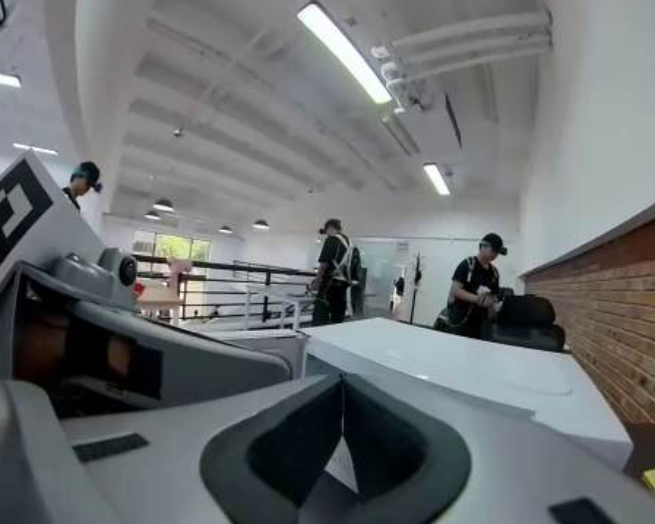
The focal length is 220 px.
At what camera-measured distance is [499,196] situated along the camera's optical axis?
12.259ft

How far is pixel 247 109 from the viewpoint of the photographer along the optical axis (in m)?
3.088

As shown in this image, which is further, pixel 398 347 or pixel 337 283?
pixel 337 283

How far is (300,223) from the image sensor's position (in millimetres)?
5510

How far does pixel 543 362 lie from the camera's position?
0.238 metres

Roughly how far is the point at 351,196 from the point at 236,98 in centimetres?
361.3

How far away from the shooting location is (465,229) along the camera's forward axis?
4166 mm

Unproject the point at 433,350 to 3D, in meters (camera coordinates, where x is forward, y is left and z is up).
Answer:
(0.313, -0.167, -0.141)

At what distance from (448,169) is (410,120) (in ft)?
5.457

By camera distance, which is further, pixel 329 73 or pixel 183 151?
pixel 183 151

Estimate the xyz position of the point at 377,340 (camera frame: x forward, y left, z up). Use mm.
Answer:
(356, -85, -133)

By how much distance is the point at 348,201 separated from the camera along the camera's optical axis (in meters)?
5.720

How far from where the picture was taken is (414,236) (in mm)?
4847

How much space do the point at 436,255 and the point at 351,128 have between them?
3136 mm

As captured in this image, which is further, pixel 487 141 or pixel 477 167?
pixel 477 167

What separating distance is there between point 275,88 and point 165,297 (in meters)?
2.840

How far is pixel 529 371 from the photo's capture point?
0.215m

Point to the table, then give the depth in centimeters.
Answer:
[472,373], 22.3 centimeters
